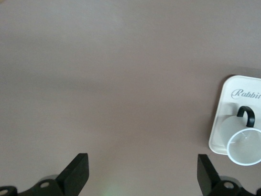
if the hand moves 61 cm straight ahead, does it still fall short of the cup @ (248, 146)
no

Should the hand be moved left or right to match up with the cup @ (248, 146)?
right

